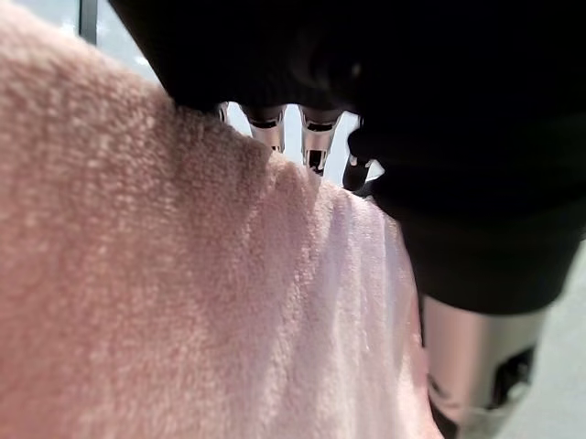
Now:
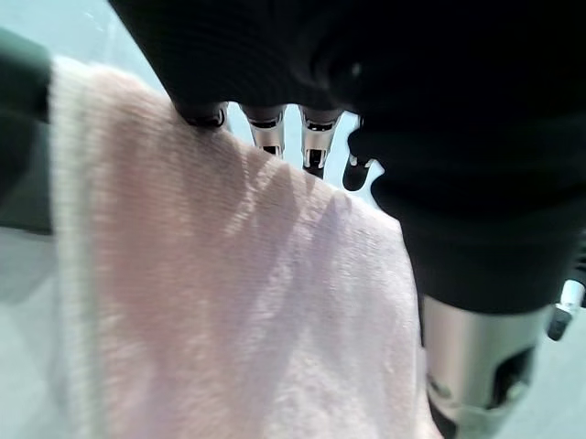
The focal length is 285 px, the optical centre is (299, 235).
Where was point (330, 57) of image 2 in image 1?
on the gripper
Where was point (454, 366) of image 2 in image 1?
on the gripper
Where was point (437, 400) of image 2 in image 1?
on the gripper
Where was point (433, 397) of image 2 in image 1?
on the gripper
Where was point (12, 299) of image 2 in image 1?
out of view
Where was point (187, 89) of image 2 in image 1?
on the gripper
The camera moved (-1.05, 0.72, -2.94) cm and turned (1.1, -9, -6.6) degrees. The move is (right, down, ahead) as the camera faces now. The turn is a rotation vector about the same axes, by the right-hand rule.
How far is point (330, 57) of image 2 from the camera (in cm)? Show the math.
In image 1: it moves with the camera, so can't triangulate
Depth by eye ~ 5.7 cm
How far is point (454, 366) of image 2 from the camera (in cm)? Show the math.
In image 1: it moves with the camera, so can't triangulate
Depth by eye ~ 7.4 cm
